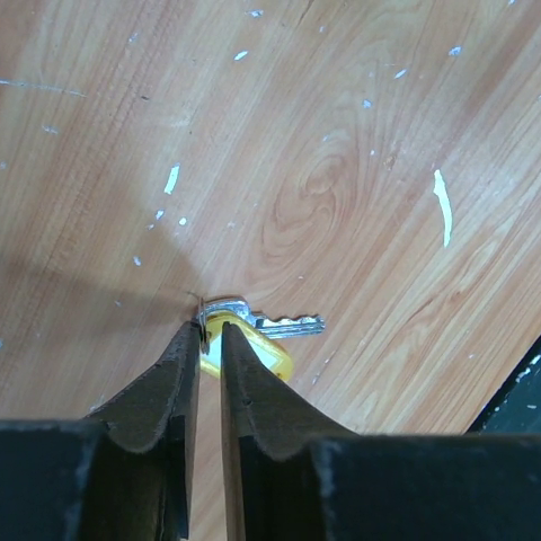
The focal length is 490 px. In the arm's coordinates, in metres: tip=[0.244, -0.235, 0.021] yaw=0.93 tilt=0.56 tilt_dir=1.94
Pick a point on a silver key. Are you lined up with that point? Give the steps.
Silver key: at (284, 327)
Where the gripper would land: (197, 311)
Error right in the image ≈ 0.034 m
Error up in the image ≈ -0.012 m
Image right, in the arm's axes = (cos(yaw), sin(yaw)) = (cos(0.93), sin(0.93)) = (0.598, 0.802)
Image up, in the arm's axes = (-sin(yaw), cos(yaw)) = (-0.802, 0.598)
Move = error right × image right + error up × image up = 0.034 × (0.598, 0.802) + (-0.012) × (-0.802, 0.598) = (0.030, 0.020) m
Target = tip + move = (0.244, -0.235) + (0.030, 0.020) = (0.274, -0.215) m
Distance to move = √(0.030² + 0.020²) = 0.036 m
Lined up (within 0.02 m)? 0.036 ≥ 0.02, so no
